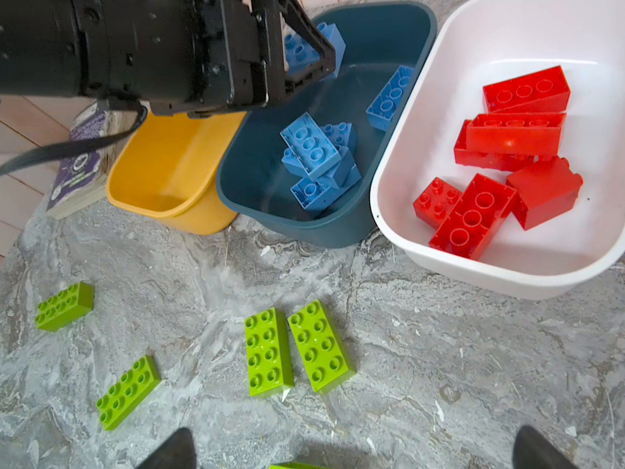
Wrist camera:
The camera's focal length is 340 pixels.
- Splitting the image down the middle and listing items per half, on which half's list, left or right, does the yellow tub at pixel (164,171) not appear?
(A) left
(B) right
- B
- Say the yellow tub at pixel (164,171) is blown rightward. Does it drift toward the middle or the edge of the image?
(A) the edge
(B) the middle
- B
